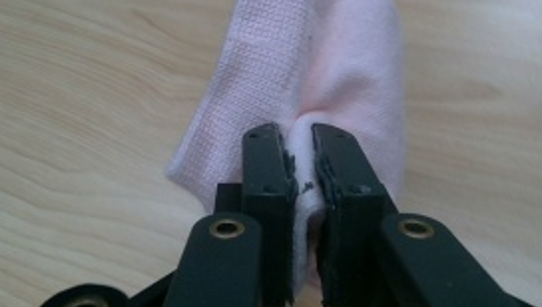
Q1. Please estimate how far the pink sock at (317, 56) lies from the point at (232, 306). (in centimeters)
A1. Approximately 6.0 centimeters.

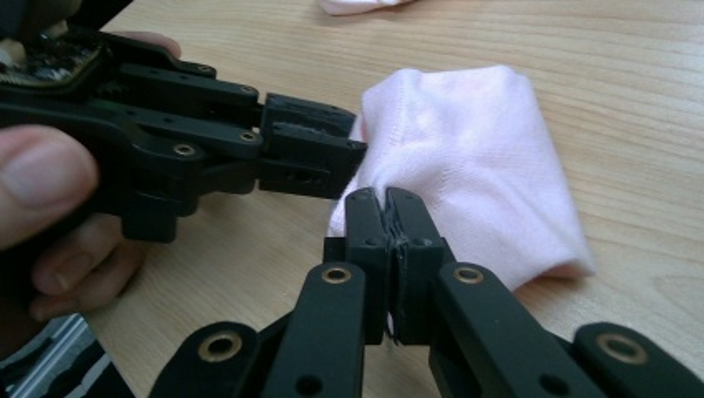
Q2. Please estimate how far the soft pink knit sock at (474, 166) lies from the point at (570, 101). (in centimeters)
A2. Approximately 7.8 centimeters.

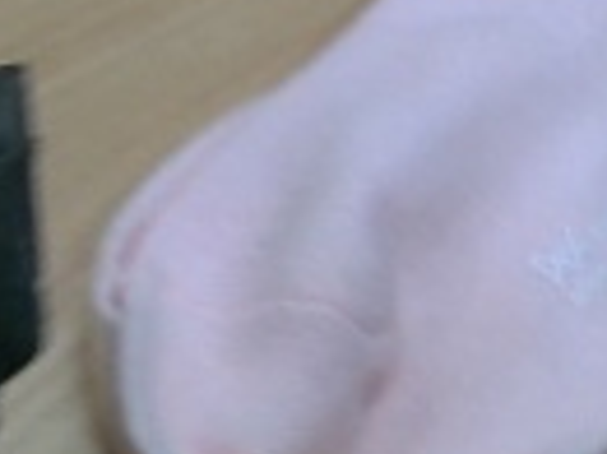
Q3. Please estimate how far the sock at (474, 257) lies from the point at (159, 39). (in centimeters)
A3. Approximately 6.9 centimeters.

